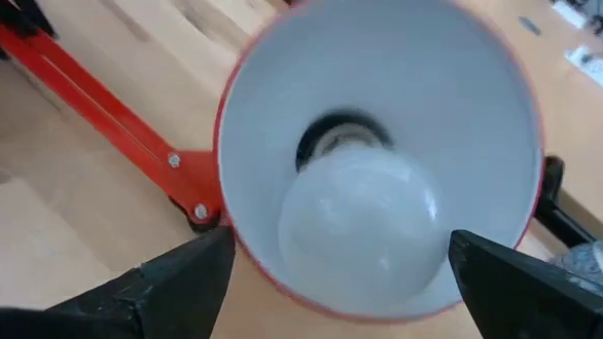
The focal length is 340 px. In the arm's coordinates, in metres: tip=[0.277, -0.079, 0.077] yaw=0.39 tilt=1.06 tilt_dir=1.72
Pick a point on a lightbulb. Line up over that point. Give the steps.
Lightbulb: at (363, 232)
Going straight down, the gripper lands at: (347, 246)
Offset right in the image ≈ 0.003 m
Offset up in the image ≈ 0.002 m
Image right, in the arm's axes = (cos(yaw), sin(yaw)) = (cos(0.39), sin(0.39)) = (0.925, 0.380)
Image up, in the arm's axes = (-sin(yaw), cos(yaw)) = (-0.380, 0.925)
Move = offset right × image right + offset up × image up = 0.003 × (0.925, 0.380) + 0.002 × (-0.380, 0.925) = (0.002, 0.003) m
Goal = tip + move = (0.277, -0.079) + (0.002, 0.003) = (0.279, -0.076) m
Distance to move = √(0.002² + 0.003²) = 0.004 m
Lined up before moving (within 0.02 m)? 0.004 < 0.02, so yes
